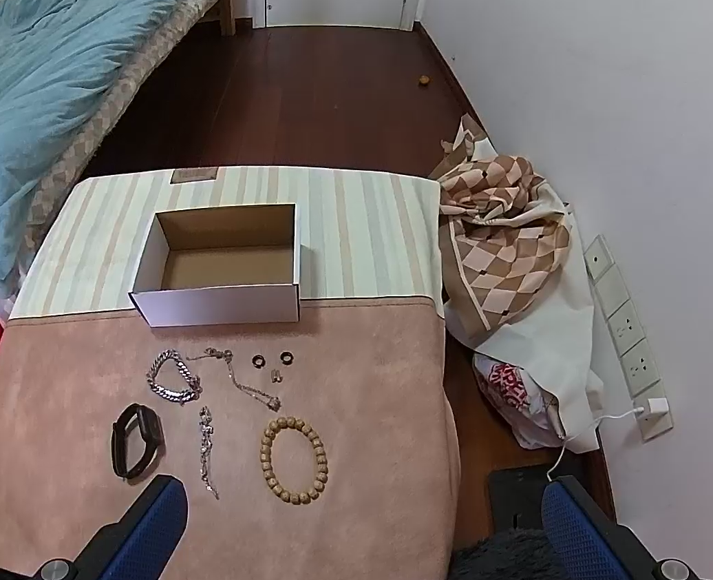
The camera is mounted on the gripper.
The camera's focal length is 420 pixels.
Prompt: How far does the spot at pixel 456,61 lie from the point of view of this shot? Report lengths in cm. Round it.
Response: 169 centimetres

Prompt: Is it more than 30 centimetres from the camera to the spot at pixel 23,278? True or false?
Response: true

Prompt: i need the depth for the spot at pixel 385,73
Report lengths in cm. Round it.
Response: 183 centimetres

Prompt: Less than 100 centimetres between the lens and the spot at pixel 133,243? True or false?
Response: true

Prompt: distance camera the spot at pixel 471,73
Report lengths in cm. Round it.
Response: 154 centimetres

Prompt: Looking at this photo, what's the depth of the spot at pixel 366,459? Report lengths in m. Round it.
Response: 0.39 metres

